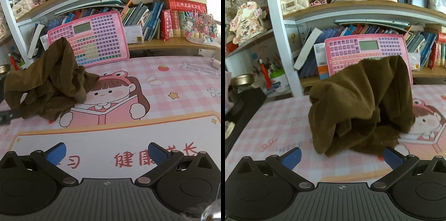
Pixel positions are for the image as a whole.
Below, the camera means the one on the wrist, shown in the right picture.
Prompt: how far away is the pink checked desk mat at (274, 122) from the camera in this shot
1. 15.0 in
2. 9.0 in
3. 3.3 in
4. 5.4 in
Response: 1

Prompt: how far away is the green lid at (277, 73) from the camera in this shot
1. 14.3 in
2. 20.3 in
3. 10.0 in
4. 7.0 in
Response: 2

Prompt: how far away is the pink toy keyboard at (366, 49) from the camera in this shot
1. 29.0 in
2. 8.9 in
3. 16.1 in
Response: 3

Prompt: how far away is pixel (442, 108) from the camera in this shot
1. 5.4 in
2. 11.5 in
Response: 2

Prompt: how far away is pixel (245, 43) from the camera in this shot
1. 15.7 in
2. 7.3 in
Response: 1

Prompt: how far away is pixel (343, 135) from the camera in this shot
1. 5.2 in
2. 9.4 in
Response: 2

